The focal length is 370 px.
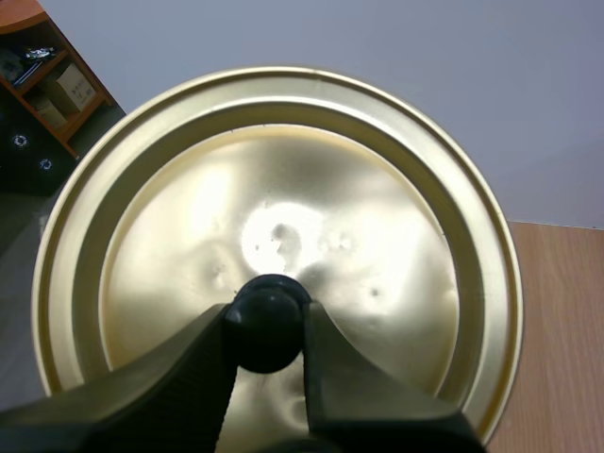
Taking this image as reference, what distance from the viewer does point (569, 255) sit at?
0.434 metres

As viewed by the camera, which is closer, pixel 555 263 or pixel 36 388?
pixel 555 263

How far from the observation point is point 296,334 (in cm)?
11.3

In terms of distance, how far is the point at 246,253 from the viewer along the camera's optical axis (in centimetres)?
15.6

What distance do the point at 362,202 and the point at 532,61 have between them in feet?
0.817

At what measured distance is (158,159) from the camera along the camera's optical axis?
0.516 ft

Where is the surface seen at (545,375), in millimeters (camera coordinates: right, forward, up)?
(238, 366, -151)

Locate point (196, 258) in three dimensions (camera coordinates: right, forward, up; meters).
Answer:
(-0.048, 0.156, -0.014)

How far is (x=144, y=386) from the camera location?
6.8 cm

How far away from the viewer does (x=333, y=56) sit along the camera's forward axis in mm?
340

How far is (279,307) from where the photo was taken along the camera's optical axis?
11.4cm

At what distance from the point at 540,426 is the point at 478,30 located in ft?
1.177

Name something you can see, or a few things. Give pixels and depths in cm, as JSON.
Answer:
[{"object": "lid", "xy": [284, 227], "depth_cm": 15.8}]

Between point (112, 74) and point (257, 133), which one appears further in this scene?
point (112, 74)

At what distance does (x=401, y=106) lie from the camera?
0.151 meters

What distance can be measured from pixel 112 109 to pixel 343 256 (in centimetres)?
250.2

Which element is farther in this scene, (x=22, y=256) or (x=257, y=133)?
(x=22, y=256)

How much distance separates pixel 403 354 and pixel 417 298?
0.077 feet
